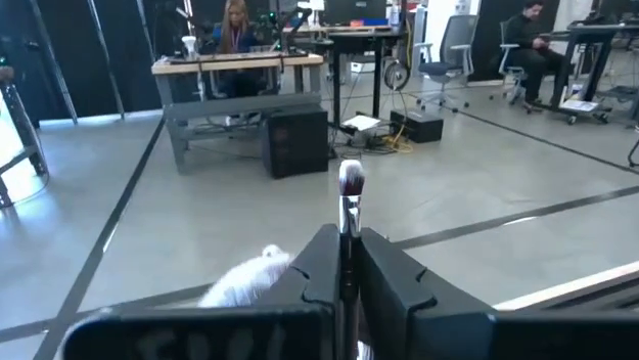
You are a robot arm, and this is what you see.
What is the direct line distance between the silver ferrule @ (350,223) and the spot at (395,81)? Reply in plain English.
The Euclidean distance from the silver ferrule @ (350,223) to the spot at (395,81) measures 3.506 m.

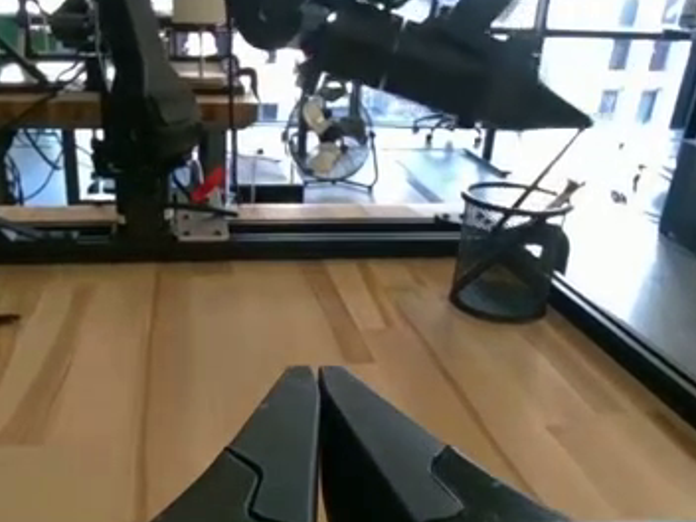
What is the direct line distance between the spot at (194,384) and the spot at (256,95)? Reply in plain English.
The Euclidean distance from the spot at (194,384) to the spot at (256,95) measures 1.333 m.

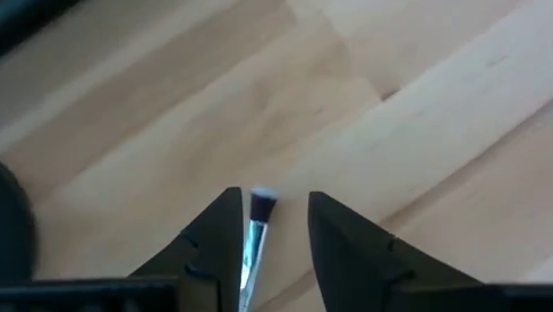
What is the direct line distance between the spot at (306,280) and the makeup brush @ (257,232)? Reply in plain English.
The Euclidean distance from the spot at (306,280) to the makeup brush @ (257,232) measures 0.026 m.

